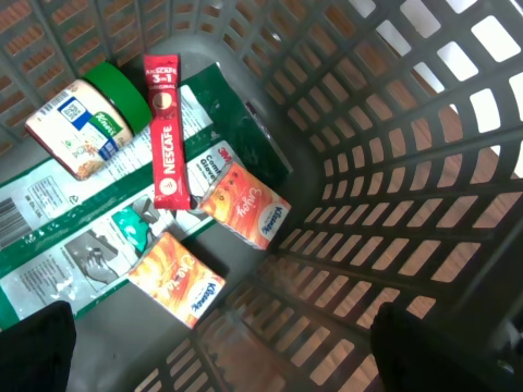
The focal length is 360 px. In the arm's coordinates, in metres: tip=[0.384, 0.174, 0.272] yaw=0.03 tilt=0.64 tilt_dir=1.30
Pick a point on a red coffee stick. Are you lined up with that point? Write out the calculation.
Red coffee stick: at (166, 131)
Where the gripper would land if lowered vertically: (166, 271)
Error right in the image ≈ -0.003 m
Error up in the image ≈ 0.131 m
Image right, in the arm's axes = (cos(yaw), sin(yaw)) = (cos(0.03), sin(0.03)) = (1.000, 0.030)
Image up, in the arm's axes = (-sin(yaw), cos(yaw)) = (-0.030, 1.000)
Move = error right × image right + error up × image up = -0.003 × (1.000, 0.030) + 0.131 × (-0.030, 1.000) = (-0.007, 0.131) m
Target = tip + move = (0.384, 0.174) + (-0.007, 0.131) = (0.377, 0.305) m
Distance to move = √((-0.007)² + 0.131²) = 0.131 m
Lined up (within 0.02 m)? 0.131 ≥ 0.02, so no
